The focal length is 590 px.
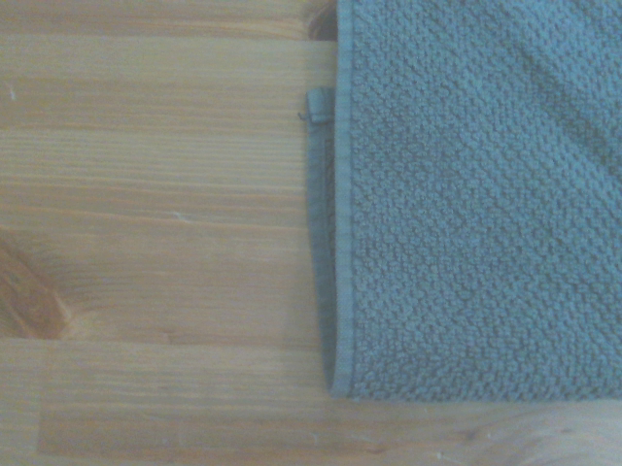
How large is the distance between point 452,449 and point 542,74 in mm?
156

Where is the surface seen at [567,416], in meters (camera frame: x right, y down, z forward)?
(0.100, 0.072, 0.232)

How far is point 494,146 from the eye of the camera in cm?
24.0

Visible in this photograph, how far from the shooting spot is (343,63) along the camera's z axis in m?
0.246

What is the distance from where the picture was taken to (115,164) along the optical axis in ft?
0.861

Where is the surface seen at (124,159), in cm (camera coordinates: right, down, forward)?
(-8.3, -3.3, 26.3)

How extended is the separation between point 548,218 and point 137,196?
0.171 m

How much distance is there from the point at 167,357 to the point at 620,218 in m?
0.189

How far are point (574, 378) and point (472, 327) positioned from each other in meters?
0.041

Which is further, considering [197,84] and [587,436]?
[197,84]

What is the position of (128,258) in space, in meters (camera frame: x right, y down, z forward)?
(-0.078, 0.011, 0.254)

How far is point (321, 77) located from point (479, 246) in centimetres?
10.4

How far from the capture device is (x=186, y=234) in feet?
0.835

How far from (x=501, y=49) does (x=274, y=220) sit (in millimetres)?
119

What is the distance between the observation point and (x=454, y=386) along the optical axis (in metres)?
0.225

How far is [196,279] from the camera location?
251 millimetres

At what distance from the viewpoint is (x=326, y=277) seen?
0.243 meters

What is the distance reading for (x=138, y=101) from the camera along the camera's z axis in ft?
0.879

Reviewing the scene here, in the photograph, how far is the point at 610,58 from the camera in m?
0.244

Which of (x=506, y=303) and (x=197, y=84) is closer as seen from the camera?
(x=506, y=303)
